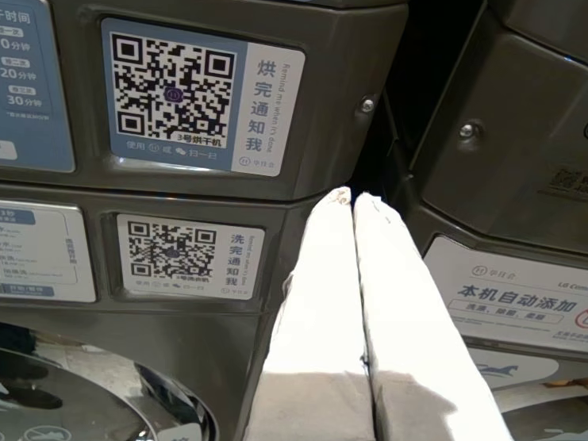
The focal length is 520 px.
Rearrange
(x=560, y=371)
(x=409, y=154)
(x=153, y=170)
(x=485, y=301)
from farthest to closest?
(x=560, y=371) > (x=485, y=301) > (x=409, y=154) > (x=153, y=170)

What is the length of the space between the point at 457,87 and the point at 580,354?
0.297 meters

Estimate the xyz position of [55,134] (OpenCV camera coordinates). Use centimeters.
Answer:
(-13.0, -4.7, 28.9)

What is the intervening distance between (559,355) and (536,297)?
100mm

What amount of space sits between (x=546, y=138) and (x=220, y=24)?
18.8cm

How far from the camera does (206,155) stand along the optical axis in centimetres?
30.9

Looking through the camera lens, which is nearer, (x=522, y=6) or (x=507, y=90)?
(x=522, y=6)

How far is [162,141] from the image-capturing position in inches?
11.87

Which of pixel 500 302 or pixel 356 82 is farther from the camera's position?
pixel 500 302

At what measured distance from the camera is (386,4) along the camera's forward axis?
0.864 ft

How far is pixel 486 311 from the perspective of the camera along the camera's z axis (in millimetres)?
419

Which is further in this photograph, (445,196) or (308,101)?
(445,196)

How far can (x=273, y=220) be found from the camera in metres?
0.354

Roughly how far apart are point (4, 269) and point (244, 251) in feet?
0.556

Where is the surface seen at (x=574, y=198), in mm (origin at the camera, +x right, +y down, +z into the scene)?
(176, -14, 325)

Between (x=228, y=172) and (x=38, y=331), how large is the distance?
10.26 inches

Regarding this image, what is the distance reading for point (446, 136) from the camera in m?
0.333

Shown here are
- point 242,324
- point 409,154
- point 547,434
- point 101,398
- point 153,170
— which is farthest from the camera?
point 547,434

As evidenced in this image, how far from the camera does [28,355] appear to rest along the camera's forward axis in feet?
1.597

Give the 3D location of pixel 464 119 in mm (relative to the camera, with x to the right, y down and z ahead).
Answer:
(103, -61, 318)

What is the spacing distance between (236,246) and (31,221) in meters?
0.133

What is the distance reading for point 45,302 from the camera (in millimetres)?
402

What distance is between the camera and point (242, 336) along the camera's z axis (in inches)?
18.22
